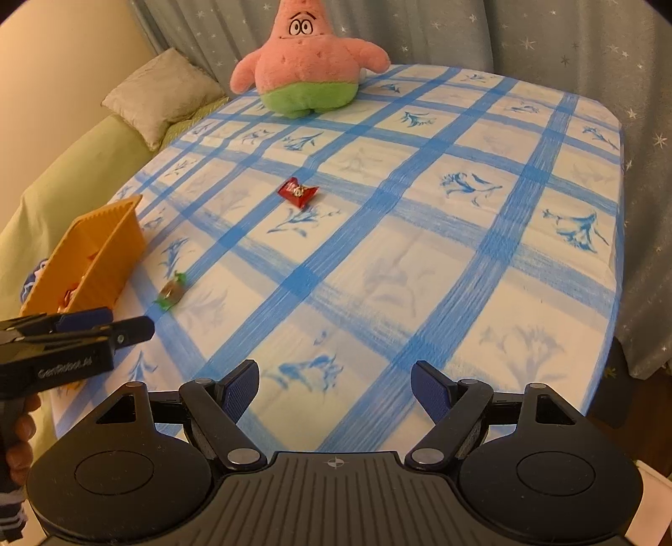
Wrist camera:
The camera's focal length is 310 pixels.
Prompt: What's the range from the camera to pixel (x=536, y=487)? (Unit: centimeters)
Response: 4.1 centimeters.

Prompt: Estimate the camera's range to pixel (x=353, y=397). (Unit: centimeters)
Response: 18.7 centimeters.

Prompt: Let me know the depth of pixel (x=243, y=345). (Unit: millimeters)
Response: 233 millimeters.

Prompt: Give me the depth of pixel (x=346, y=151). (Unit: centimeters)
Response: 35.1 centimeters.

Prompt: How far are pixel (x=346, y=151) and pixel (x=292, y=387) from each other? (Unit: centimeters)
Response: 27.9 centimeters.

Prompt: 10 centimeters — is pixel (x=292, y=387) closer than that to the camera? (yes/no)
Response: No.

